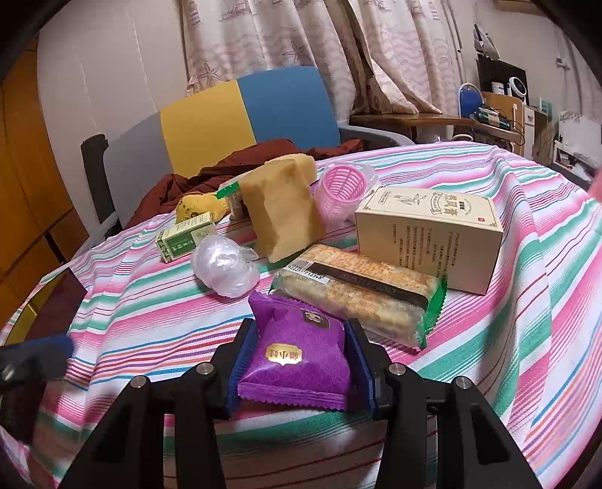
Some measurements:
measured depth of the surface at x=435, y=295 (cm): 11
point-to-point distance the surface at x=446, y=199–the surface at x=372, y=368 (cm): 12
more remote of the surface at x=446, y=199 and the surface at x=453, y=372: surface at x=446, y=199
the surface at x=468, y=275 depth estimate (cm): 12
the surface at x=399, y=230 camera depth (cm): 13
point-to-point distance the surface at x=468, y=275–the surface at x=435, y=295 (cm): 3
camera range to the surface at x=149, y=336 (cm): 15
